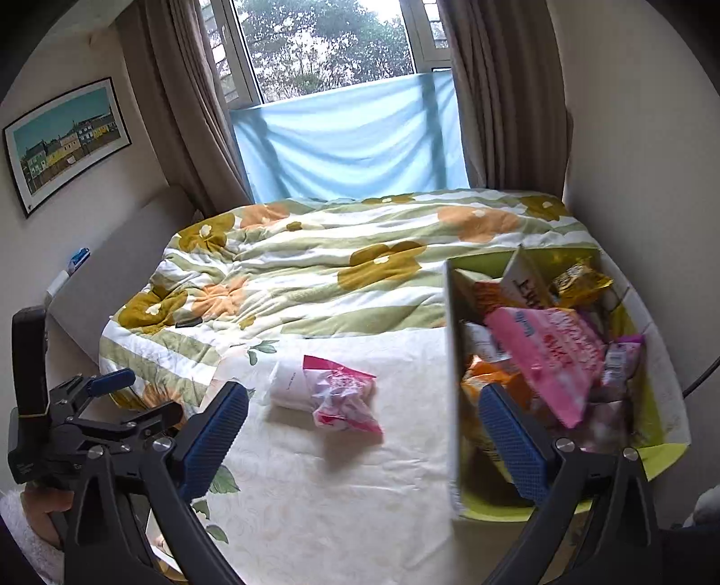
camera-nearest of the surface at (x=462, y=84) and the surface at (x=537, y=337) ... surface at (x=537, y=337)
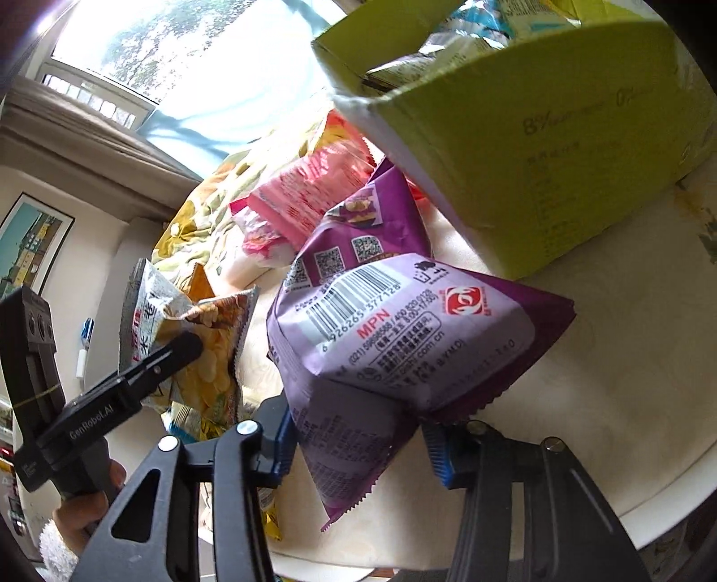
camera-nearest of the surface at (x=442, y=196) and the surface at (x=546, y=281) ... surface at (x=442, y=196)
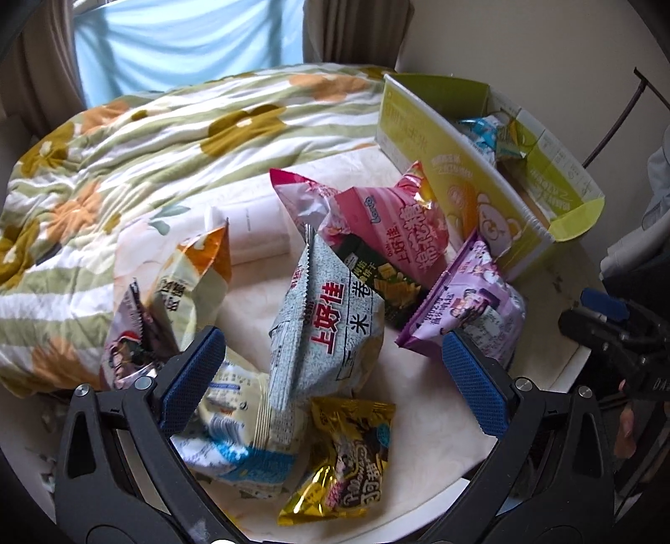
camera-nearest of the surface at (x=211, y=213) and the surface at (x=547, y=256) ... surface at (x=547, y=256)
